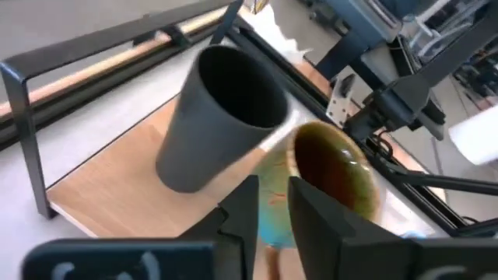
TCP delta to the black cup @ (219, 117): left by 31 millimeters, then up by 15 millimeters, then forward by 64 millimeters
